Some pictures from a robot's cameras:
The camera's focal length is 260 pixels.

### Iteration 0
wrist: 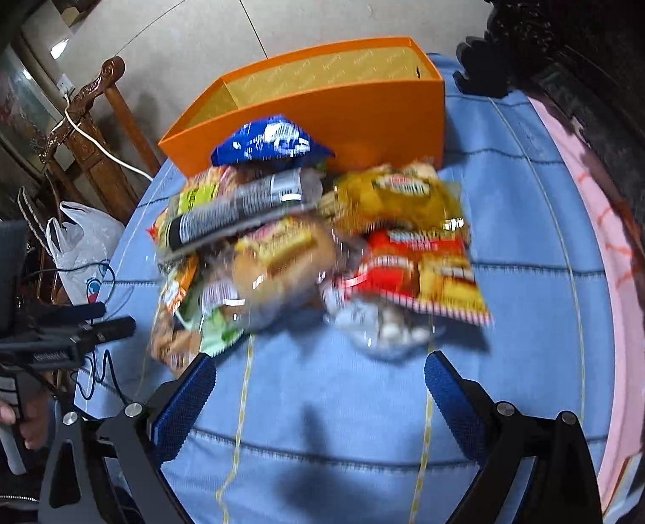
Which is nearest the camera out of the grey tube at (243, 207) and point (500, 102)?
The grey tube at (243, 207)
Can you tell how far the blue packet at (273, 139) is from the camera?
0.199 meters
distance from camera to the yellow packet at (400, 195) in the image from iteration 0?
0.186 meters

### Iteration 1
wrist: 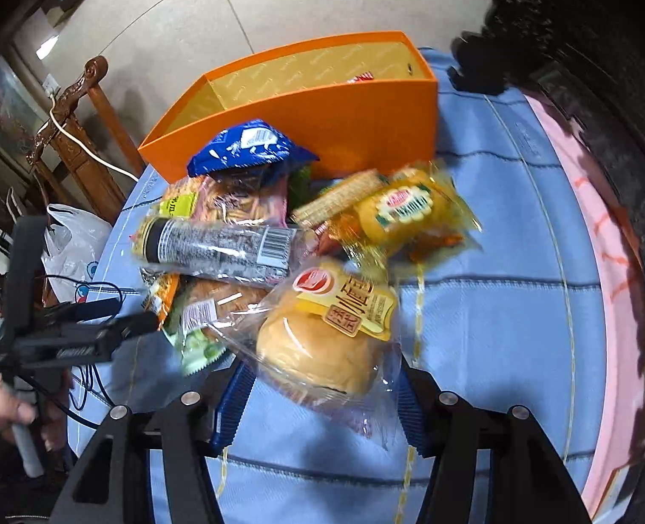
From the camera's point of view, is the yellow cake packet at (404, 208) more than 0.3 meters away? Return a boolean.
False
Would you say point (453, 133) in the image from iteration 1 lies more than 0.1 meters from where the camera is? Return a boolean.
True
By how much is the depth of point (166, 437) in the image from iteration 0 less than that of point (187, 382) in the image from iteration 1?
0.159 meters
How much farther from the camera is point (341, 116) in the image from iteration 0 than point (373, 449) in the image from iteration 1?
0.071 meters
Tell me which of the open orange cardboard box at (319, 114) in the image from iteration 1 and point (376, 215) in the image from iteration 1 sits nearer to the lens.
Point (376, 215) in the image from iteration 1
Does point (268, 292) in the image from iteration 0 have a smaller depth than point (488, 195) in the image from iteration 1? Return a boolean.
True
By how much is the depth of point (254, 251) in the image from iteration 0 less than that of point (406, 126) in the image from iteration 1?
0.039 meters
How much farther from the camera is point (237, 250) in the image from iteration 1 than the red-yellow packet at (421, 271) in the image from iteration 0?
0.027 meters
